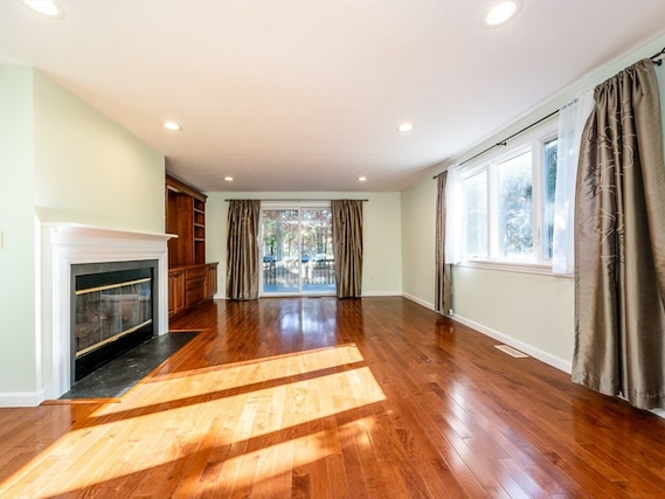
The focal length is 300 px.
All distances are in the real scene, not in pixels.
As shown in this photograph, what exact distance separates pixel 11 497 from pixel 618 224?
3.54m

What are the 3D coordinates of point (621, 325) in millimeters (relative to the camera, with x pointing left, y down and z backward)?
(-1852, 491, -2074)

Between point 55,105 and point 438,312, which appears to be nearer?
point 55,105

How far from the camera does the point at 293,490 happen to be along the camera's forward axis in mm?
1332

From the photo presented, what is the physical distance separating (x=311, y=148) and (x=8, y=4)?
2.70 m

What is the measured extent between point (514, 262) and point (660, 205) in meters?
1.43

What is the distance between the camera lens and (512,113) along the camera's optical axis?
3.02 m

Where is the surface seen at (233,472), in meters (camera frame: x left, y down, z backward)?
(0.48, 1.06, -1.42)

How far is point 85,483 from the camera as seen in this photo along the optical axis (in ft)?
4.35

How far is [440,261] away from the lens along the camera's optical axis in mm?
4662

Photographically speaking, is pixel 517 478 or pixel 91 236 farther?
pixel 91 236

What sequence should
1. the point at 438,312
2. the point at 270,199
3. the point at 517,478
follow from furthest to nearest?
1. the point at 270,199
2. the point at 438,312
3. the point at 517,478

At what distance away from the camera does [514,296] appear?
3.28 metres

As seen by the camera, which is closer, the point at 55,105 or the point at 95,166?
the point at 55,105

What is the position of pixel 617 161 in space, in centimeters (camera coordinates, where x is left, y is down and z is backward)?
(-182, -56, -207)

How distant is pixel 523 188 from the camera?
330 cm

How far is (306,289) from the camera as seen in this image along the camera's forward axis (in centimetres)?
689

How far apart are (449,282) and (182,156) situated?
13.4ft

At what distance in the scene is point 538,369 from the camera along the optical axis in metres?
2.71

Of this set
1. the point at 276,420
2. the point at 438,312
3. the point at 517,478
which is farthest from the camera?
the point at 438,312

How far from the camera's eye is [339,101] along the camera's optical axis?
2.57 meters

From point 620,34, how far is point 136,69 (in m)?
3.08

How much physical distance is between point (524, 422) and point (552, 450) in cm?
26
